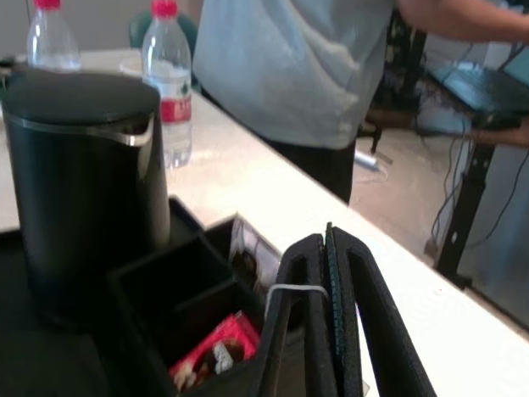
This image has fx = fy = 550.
If the matte black kettle were pushed sideways toward the image's nearest edge, would it go right or left?
=> left
A crop window starts centred on the image; to move it farther from the matte black kettle, should it slide left or right?
=> right
